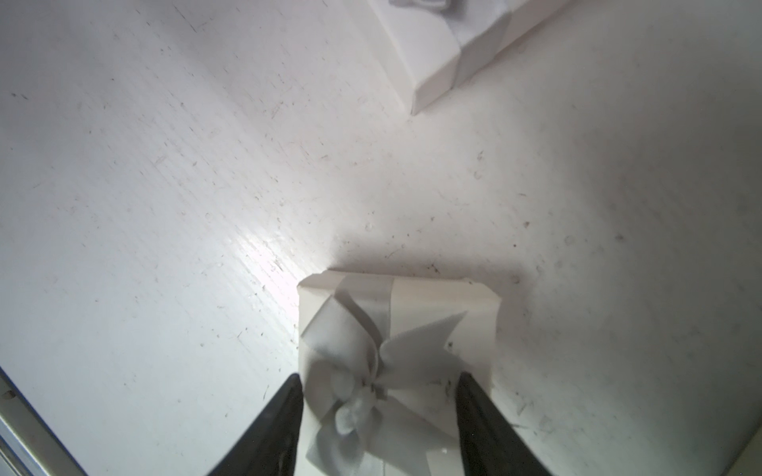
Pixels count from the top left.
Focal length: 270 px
offset from gripper axis to the pale satin ribbon bow located at (369,423) - left by 0.004 m, down by 0.006 m
the pale satin ribbon bow located at (369,423) z distance from camera - 0.090 m
